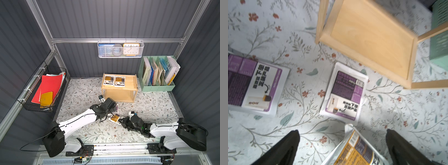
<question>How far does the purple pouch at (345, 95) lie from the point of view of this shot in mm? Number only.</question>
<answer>219</answer>
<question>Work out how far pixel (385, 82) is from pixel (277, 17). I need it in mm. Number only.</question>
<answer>310</answer>
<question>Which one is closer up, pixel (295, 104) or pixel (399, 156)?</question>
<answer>pixel (399, 156)</answer>
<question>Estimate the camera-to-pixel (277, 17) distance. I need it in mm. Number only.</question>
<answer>201</answer>
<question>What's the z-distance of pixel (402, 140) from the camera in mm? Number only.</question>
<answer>73</answer>
